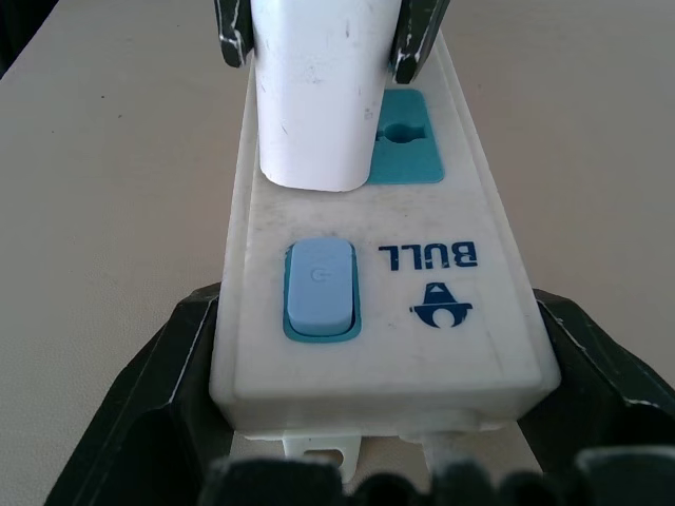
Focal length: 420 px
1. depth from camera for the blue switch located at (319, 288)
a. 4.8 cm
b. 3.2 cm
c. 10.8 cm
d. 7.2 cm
d
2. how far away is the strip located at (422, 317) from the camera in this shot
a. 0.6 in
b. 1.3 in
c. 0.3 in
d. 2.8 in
d
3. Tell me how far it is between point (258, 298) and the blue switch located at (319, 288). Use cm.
1.1 cm.
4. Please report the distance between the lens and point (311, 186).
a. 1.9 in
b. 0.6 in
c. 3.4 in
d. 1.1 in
c
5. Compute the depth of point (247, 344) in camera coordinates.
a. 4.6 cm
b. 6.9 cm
b
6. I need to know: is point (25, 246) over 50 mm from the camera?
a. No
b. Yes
b
